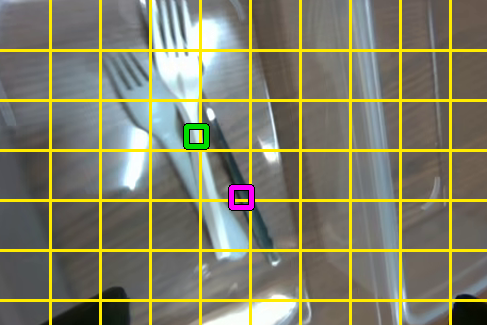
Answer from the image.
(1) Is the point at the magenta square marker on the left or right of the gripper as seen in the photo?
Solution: left
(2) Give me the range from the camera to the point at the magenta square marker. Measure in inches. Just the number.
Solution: 10.4
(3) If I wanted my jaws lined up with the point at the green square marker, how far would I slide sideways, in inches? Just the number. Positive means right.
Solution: -2.6
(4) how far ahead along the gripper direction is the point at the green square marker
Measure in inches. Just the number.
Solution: 6.3
